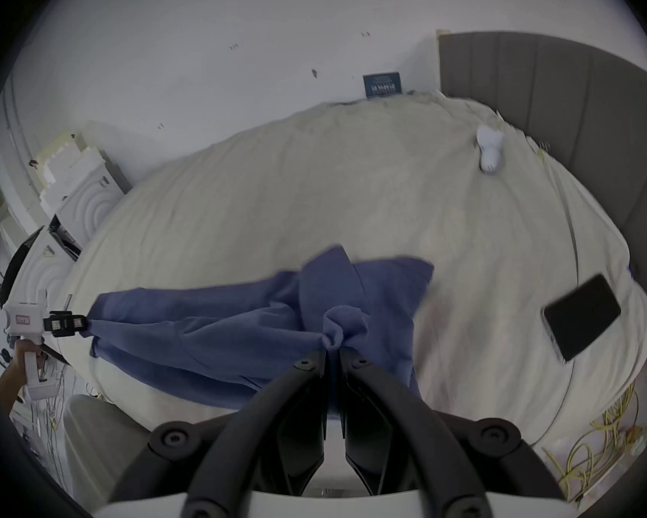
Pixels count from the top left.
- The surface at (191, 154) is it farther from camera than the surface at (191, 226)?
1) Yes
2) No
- 1
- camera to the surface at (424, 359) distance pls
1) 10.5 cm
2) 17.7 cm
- 2
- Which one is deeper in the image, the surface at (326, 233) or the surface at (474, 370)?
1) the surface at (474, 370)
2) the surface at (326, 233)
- 2
